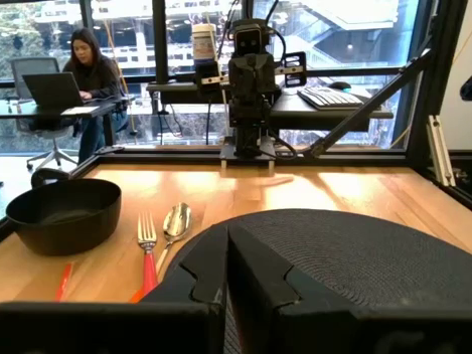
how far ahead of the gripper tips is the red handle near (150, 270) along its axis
245 millimeters

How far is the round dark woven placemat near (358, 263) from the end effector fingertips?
354 millimeters

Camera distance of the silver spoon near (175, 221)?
497 millimeters

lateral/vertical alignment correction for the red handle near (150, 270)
left by 61 millimeters / down by 181 millimeters

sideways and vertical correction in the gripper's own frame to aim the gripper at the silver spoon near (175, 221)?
left by 35 millimeters / down by 168 millimeters

